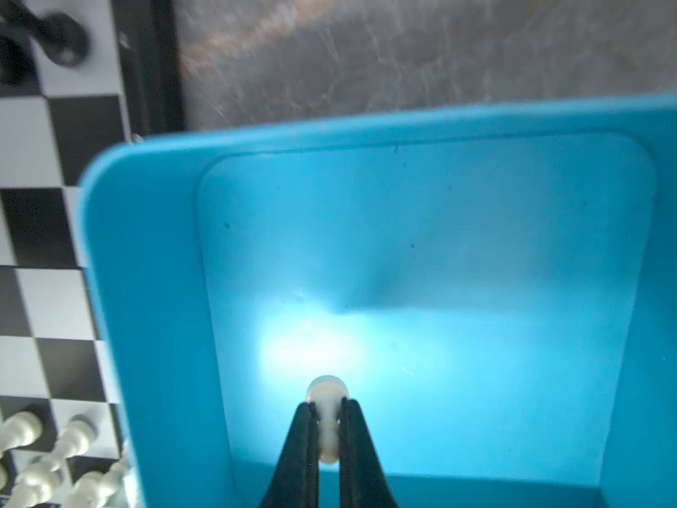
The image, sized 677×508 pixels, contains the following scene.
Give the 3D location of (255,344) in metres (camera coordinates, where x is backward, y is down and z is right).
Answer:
(-0.137, 0.041, -0.041)

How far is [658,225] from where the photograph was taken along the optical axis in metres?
0.112

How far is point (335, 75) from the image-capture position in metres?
0.112

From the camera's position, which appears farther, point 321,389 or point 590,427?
point 590,427

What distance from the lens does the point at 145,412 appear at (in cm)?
9.1

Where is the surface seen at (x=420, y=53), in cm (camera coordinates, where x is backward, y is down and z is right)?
(-10.8, -7.1, 3.0)

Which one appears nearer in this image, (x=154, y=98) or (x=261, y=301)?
(x=154, y=98)

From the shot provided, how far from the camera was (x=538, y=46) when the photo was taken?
10.6 centimetres

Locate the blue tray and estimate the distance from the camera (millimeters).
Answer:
[126,273], 83 millimeters

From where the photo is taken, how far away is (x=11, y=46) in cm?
9.9

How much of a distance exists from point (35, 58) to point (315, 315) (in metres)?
0.143

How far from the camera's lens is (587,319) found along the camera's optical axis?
0.411 feet

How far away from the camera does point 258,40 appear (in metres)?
0.110

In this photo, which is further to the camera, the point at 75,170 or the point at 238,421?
the point at 238,421

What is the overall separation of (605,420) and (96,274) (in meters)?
0.205

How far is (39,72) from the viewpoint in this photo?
4.00 inches

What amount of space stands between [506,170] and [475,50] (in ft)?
0.140

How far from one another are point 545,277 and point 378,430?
0.101 m
